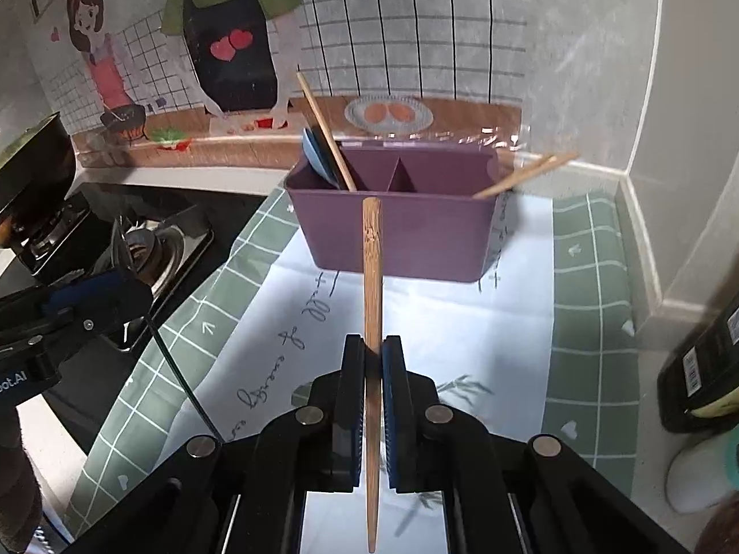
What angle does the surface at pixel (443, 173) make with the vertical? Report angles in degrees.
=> 14
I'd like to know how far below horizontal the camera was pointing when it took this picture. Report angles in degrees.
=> 49
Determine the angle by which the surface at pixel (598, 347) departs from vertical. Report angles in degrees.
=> 74
